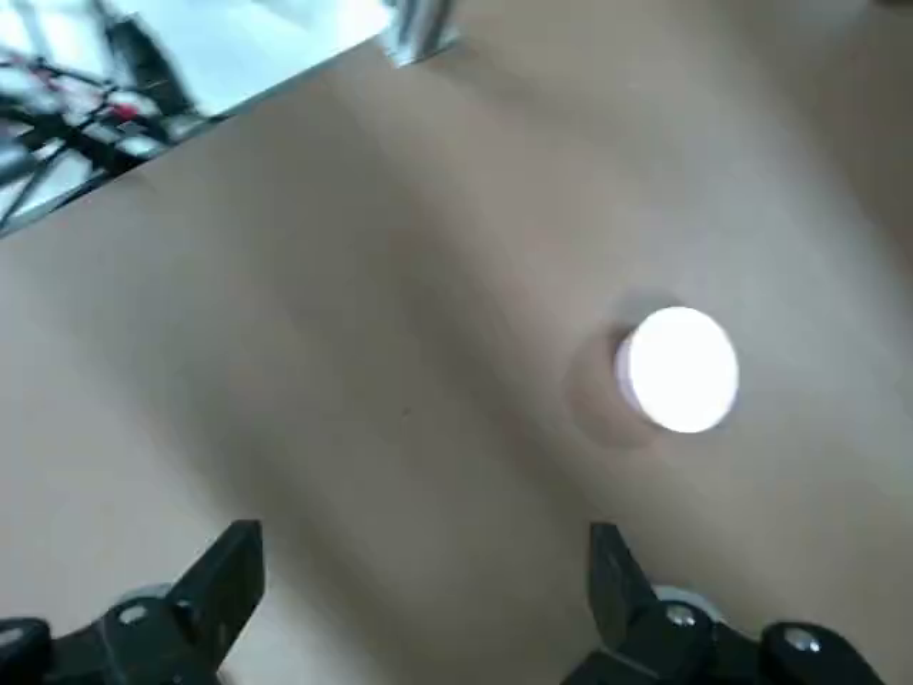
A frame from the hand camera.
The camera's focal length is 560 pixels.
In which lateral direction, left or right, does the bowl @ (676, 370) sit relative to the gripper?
right
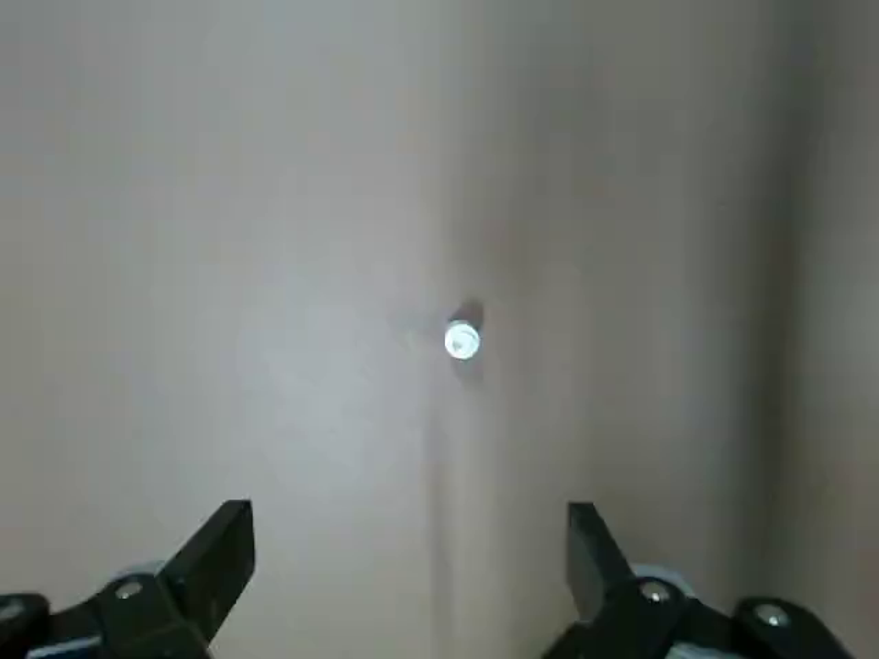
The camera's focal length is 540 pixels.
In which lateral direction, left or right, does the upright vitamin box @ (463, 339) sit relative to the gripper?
right
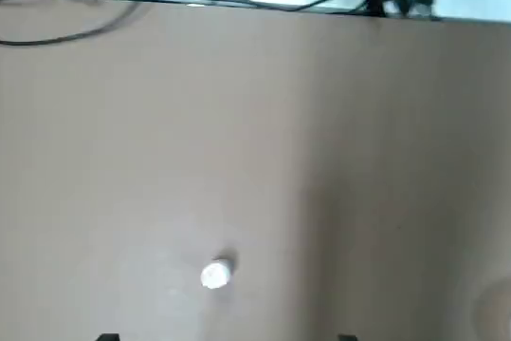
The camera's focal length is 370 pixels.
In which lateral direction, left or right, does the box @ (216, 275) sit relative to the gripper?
left
